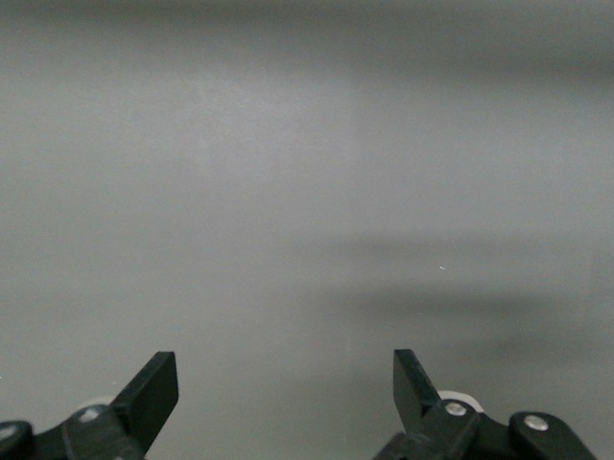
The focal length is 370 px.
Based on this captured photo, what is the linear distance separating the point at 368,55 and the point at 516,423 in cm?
49.6

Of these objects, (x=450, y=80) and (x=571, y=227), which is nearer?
(x=450, y=80)

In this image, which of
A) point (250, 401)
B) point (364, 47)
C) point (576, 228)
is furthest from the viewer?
point (250, 401)

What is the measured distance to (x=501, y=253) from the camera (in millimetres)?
547

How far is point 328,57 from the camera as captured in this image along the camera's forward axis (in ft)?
1.642

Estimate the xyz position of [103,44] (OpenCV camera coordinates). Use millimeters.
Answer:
(-282, -259, 502)

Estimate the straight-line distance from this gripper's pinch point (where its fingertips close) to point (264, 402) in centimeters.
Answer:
48.8

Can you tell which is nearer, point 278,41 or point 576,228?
point 278,41

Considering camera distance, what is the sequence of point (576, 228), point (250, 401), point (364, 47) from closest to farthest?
point (364, 47) → point (576, 228) → point (250, 401)

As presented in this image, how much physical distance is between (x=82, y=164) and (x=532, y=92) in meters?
0.640

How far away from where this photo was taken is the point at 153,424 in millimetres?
129

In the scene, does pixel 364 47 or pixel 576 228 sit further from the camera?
pixel 576 228

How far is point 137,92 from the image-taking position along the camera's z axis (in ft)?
1.684

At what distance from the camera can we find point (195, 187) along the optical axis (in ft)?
1.761

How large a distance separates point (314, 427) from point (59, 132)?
594 millimetres

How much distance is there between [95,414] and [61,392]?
64.2cm

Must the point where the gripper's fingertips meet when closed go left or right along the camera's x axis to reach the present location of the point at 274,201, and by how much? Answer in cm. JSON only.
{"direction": "left", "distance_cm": 4.0}

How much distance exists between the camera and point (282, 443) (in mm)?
614

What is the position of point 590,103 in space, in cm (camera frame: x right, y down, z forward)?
(38.4, -18.0, 50.5)

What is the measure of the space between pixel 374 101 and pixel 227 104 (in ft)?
0.665

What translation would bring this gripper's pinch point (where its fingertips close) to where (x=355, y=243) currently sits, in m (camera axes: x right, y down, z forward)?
(0.077, -0.048, 0.384)

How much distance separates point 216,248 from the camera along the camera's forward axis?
1.816 ft

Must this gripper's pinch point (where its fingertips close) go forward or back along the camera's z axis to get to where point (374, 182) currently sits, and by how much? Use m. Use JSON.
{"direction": "forward", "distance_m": 0.366}

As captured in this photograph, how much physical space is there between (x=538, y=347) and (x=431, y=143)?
1.183 feet

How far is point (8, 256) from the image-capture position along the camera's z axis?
1.841 ft

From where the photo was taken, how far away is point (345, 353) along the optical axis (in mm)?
581

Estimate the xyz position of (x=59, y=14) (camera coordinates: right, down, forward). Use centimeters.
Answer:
(-33.6, -29.5, 49.6)
